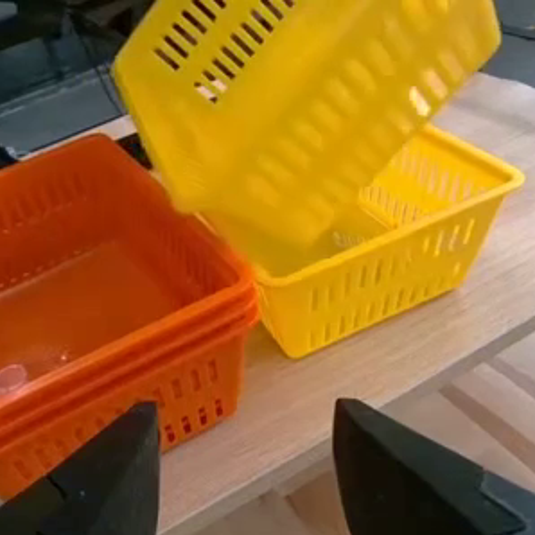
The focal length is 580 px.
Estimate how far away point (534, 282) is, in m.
0.262
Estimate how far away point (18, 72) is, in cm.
350.7
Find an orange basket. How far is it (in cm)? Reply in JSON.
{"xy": [52, 275], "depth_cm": 31.5}
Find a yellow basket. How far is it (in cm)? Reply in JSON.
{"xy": [440, 189], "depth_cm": 26.4}
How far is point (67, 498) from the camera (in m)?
0.068
